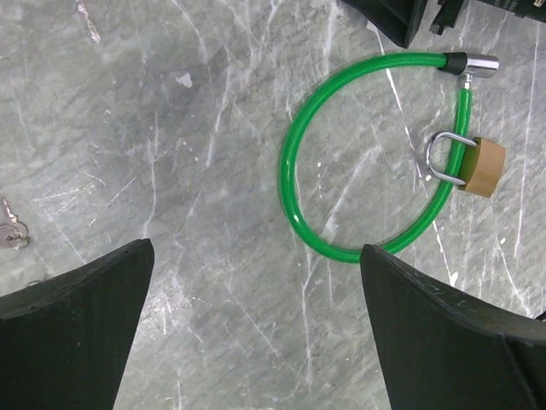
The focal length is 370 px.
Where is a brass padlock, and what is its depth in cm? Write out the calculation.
Location: (481, 166)
Edges: (457, 184), (470, 138)
Span in the image = sqrt((470 - 457)^2 + (184 - 138)^2) = 48 px
Actual span ≈ 4.8 cm
Distance = focal length * actual span / span in the image = 370 * 4.8 / 48 = 37.0 cm
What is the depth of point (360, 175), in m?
0.356
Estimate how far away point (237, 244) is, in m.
0.327
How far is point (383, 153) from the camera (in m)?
0.360
